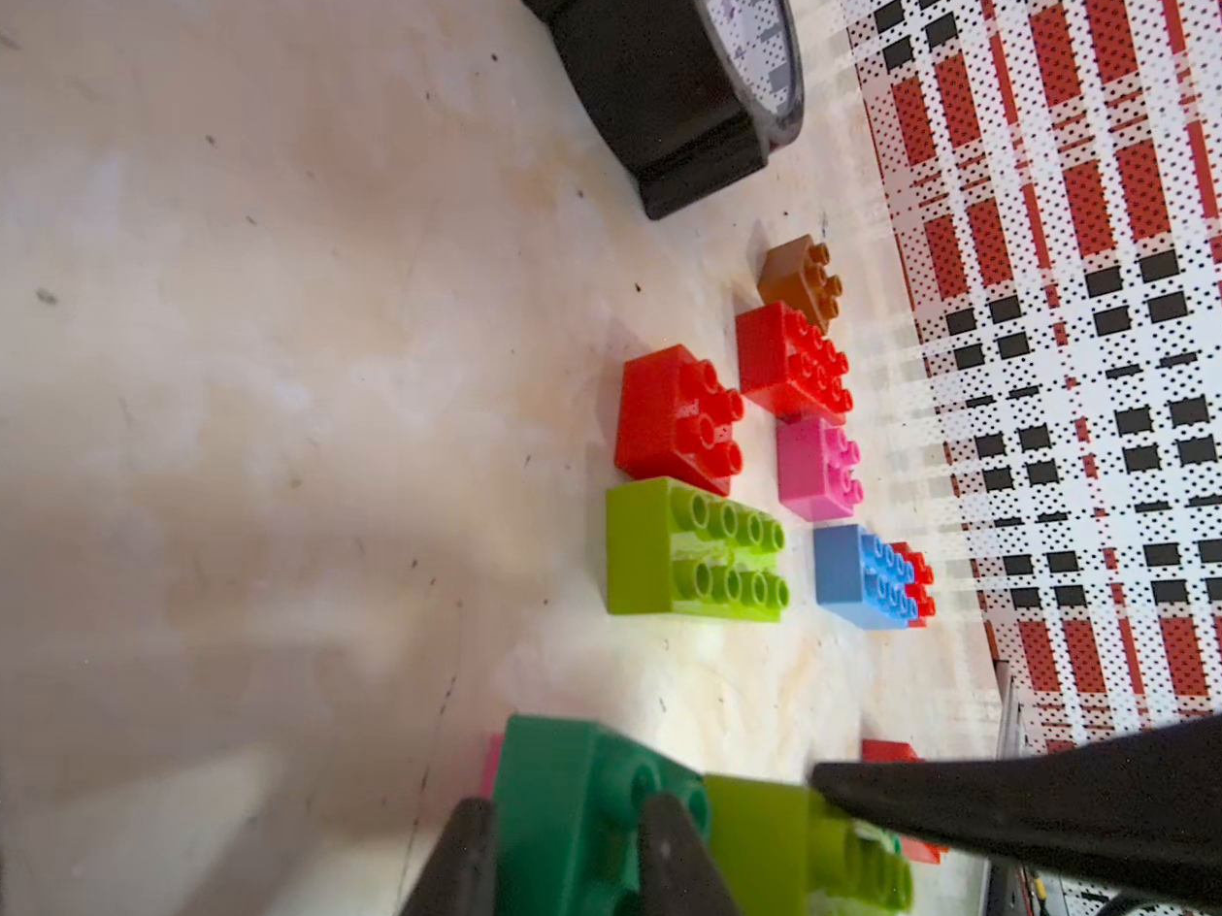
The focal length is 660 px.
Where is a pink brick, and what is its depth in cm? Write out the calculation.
Pixel: (820, 489)
Opposite edges: (816, 417), (822, 520)
Size in pixels = sqrt((822 - 816)**2 + (520 - 417)**2) = 103 px
Actual size ~ 4.0 cm
Depth = focal length * actual size / size in pixels = 660 * 4.0 / 103 = 25.6 cm
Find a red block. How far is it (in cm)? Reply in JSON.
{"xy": [678, 412], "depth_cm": 17.6}
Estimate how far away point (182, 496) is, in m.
0.094
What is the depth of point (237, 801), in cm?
9.4
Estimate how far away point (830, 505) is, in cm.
26.4
